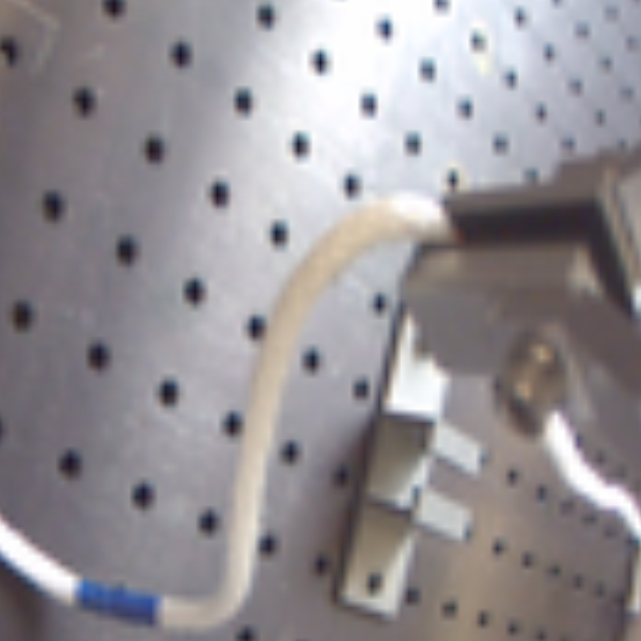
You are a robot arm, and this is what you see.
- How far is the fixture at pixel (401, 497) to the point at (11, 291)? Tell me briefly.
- I get 0.146 m.
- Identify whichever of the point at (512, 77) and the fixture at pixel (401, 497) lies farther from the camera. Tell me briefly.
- The farther one is the point at (512, 77).
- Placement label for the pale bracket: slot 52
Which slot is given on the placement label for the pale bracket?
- Slot 52.
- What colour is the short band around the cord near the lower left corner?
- It is blue.
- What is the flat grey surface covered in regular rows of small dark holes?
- It is a perforated board.
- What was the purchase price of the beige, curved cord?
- Cannot be determined from the photo.
